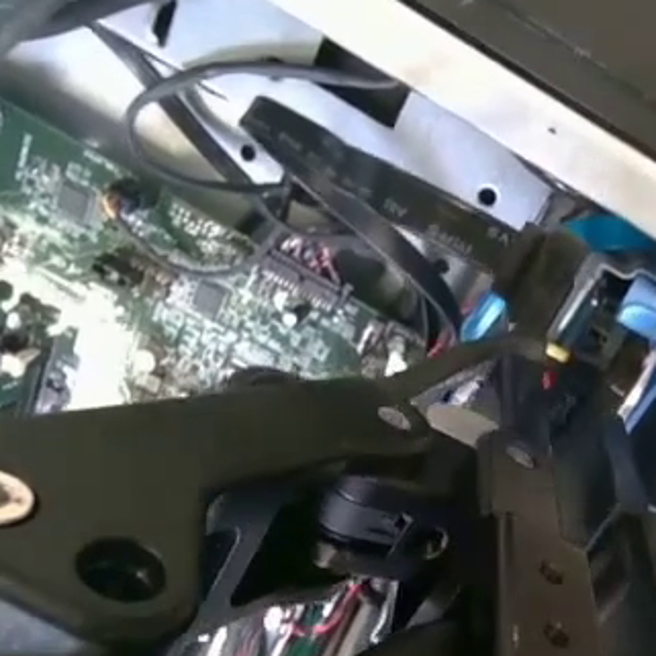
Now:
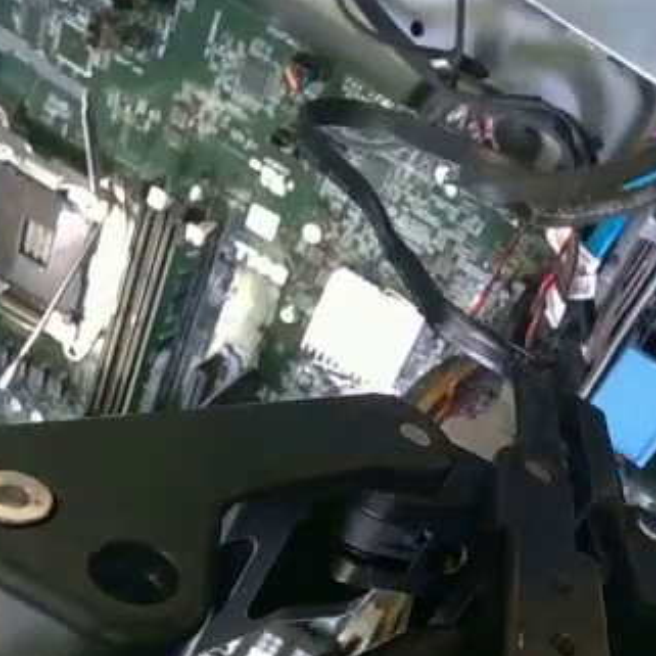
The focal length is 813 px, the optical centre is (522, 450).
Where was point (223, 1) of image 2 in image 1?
[33, 124]
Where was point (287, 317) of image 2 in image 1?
hidden
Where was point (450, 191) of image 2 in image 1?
[290, 318]
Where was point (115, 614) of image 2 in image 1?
on the gripper
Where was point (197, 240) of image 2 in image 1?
[15, 371]
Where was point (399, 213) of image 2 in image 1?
[239, 338]
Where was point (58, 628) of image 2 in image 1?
on the gripper
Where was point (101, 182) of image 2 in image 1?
out of view
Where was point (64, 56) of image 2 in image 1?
out of view
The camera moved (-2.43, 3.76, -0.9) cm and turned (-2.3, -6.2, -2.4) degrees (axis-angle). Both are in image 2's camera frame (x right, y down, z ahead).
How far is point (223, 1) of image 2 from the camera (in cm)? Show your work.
Match in image 1: (33, 124)
Lens distortion: too large to triangulate
Depth by eye ≈ 31.3 cm
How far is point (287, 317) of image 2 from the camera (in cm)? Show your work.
Match in image 1: hidden, so can't triangulate
Depth by eye ≈ 36.7 cm
